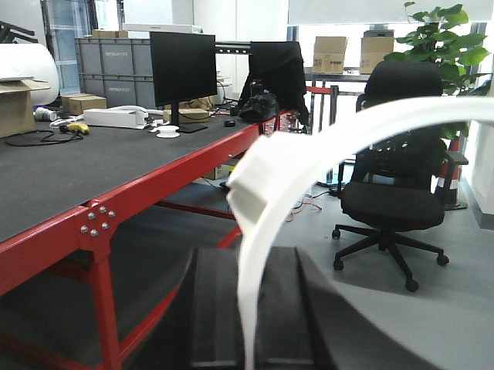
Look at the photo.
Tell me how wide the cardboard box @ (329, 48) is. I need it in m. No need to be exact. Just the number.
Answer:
0.2
